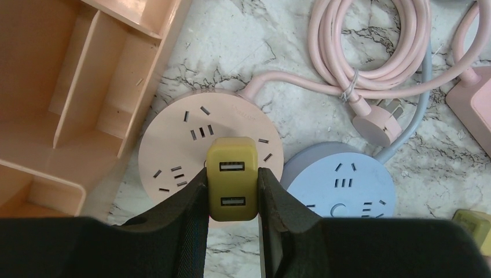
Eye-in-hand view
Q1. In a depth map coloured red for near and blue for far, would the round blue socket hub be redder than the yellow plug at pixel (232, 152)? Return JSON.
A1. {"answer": "no"}

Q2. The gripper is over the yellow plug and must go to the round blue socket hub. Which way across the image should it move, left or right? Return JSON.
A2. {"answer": "right"}

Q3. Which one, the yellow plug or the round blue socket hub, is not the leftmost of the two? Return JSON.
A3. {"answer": "the round blue socket hub"}

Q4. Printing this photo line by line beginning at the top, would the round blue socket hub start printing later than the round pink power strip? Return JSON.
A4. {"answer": "yes"}

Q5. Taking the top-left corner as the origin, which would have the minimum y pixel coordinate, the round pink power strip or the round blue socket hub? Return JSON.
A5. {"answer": "the round pink power strip"}

